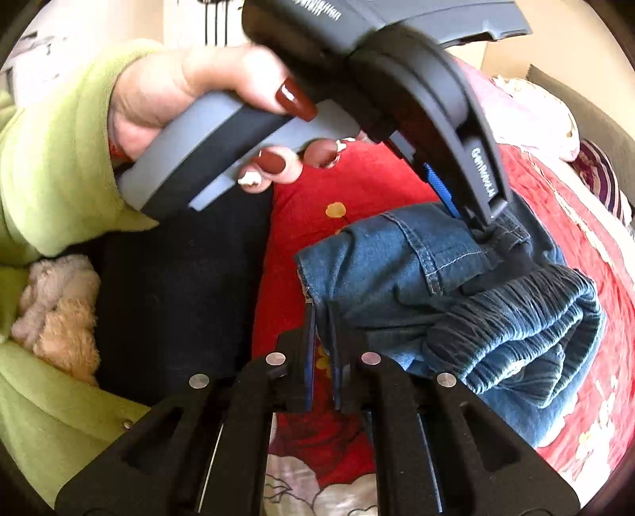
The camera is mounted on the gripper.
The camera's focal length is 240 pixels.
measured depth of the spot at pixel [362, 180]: 21.1cm
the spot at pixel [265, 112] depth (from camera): 8.3cm
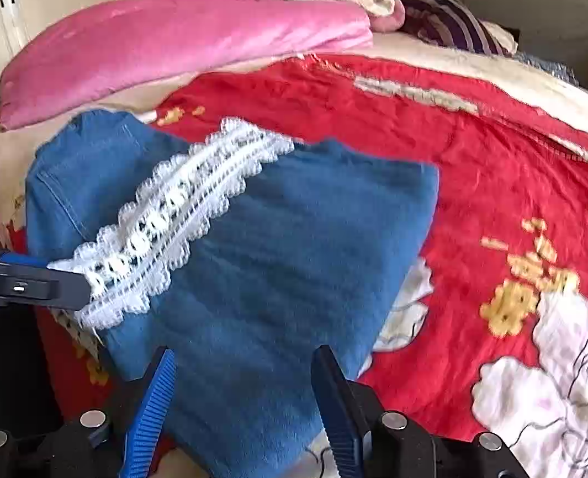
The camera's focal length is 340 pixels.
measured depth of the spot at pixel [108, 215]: 22.4cm
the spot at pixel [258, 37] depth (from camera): 70.7cm
